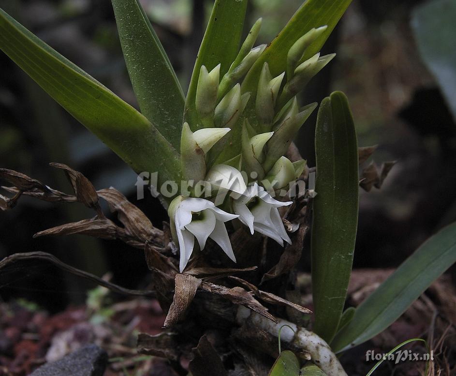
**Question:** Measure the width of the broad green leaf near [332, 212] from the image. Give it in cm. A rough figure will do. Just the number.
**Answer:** 2

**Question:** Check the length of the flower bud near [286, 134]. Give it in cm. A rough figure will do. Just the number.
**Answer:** 3

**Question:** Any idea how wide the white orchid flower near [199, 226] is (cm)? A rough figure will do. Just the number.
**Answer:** 3

